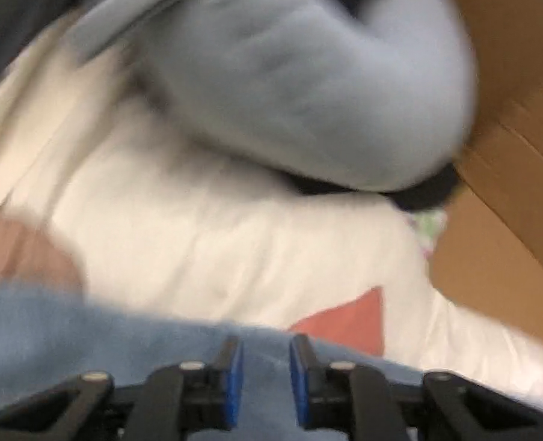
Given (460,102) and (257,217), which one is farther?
(460,102)

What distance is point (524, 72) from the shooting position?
301 mm

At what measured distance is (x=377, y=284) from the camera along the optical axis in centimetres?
21.9

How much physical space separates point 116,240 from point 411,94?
15.0cm

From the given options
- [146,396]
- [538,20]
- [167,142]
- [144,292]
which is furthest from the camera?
[538,20]

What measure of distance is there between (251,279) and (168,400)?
0.110m

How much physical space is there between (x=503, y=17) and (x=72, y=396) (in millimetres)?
354

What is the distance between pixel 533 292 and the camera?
380 mm

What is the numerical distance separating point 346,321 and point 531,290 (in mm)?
286

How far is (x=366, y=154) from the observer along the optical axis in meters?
0.195

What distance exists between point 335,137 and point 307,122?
1.5 centimetres

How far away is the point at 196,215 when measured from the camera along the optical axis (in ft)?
0.634

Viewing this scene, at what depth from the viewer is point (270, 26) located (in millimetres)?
153

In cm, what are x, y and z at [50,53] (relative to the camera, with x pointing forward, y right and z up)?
(21.6, -12.7, 9.6)

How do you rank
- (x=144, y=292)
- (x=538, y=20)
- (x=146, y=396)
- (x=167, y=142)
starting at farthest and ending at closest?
(x=538, y=20) → (x=167, y=142) → (x=144, y=292) → (x=146, y=396)

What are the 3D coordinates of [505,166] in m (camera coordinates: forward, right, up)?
(0.371, 0.221, 0.051)

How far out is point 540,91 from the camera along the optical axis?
30.3 centimetres

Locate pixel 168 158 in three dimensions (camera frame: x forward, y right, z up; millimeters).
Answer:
(208, -50, 30)

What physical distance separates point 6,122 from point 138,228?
10.6 centimetres

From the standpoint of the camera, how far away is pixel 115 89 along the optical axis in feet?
0.713

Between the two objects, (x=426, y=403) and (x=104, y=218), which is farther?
(x=104, y=218)

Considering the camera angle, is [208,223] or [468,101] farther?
[468,101]

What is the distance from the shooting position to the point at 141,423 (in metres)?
0.071
